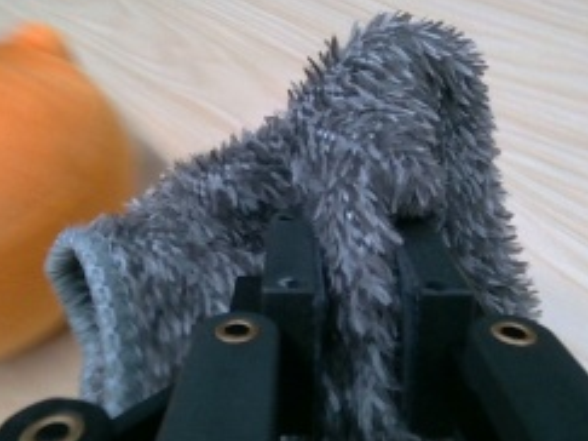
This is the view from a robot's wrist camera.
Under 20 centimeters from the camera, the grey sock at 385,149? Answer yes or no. Yes.
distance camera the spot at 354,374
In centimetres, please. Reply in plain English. 7.9 centimeters, roughly.
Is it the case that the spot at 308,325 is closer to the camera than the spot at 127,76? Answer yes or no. Yes.
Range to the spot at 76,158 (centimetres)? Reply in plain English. Estimated at 16.8 centimeters.
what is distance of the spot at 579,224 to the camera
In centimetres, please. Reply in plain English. Close to 20.6 centimeters.
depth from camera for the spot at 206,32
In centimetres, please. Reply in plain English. Looks like 35.0 centimeters.
